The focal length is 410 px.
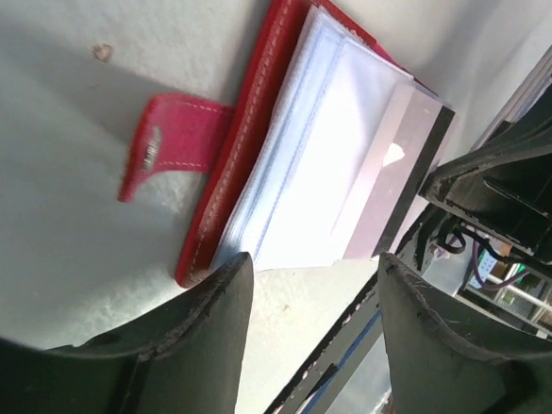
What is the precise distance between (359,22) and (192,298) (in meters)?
0.119

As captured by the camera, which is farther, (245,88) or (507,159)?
(507,159)

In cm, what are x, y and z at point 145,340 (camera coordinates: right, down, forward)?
(-2.3, 2.4, 7.4)

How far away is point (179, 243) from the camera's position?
13.5cm

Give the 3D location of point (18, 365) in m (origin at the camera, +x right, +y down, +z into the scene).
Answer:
(-0.024, 0.015, 0.040)

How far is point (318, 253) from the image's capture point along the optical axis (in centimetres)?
18.5

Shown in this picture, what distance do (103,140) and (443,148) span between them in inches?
7.37

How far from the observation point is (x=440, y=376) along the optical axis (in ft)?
0.227

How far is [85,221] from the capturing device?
105mm

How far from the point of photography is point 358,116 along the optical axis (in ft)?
0.516

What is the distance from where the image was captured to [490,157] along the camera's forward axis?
0.671 feet

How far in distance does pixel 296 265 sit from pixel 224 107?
3.26 inches

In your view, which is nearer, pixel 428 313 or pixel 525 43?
pixel 428 313

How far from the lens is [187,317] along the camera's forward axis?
0.292 feet

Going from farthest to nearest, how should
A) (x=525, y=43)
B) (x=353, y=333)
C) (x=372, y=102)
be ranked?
(x=525, y=43) > (x=353, y=333) > (x=372, y=102)

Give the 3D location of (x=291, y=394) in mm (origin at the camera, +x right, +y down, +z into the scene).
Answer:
(11, 136, 291)

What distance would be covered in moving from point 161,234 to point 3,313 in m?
0.043

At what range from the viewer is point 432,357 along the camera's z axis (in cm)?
7.4

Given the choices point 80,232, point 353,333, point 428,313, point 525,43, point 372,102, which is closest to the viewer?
point 428,313

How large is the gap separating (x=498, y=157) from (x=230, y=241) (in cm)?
15.2

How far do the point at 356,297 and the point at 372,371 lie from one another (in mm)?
229

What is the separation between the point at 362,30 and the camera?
0.147m

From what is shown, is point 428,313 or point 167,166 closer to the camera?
point 428,313
